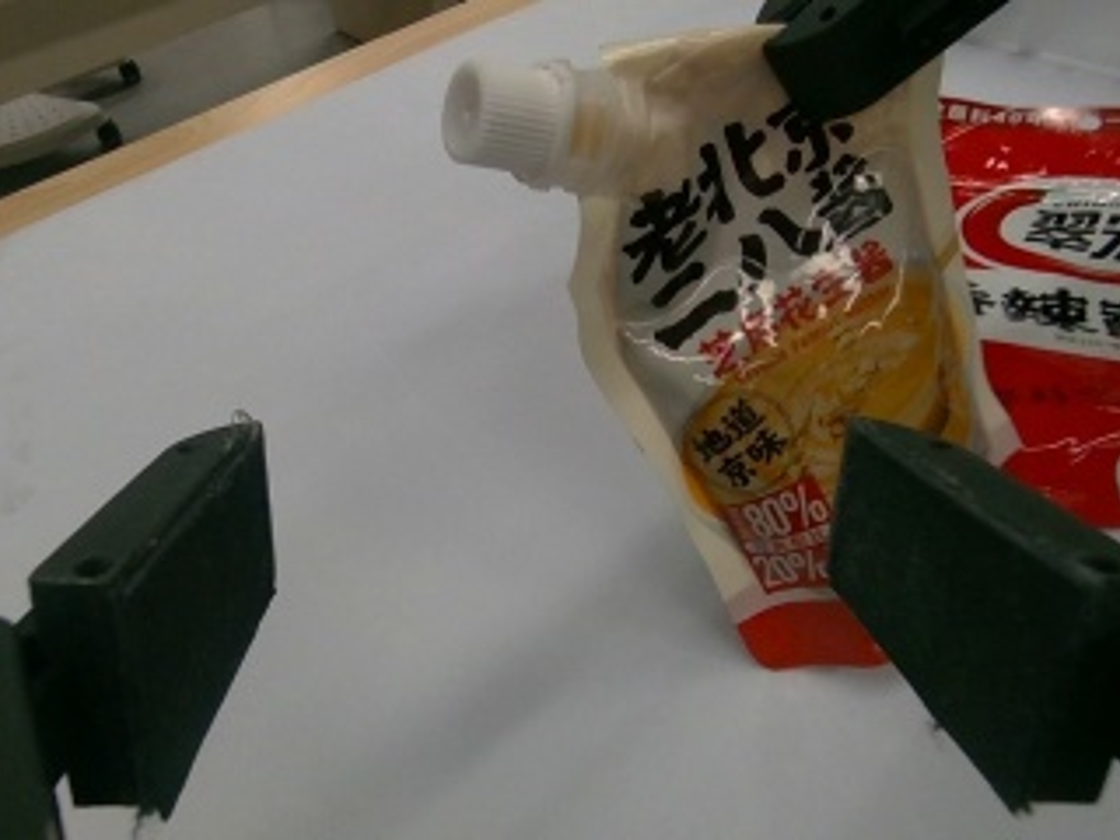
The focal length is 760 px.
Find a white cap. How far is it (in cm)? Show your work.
Location: (512, 99)
Endpoints: (442, 117), (568, 124)
Size in pixels = √((568 - 442)² + (124 - 117)²) = 126 px
Actual size ≈ 2.2 cm
Depth = focal length · actual size / size in pixels = 760 · 2.2 / 126 = 13.3 cm
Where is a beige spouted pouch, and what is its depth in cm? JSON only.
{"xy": [768, 288], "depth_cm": 16.2}
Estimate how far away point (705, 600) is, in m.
0.21
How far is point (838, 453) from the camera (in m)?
0.17
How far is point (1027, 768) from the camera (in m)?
0.07
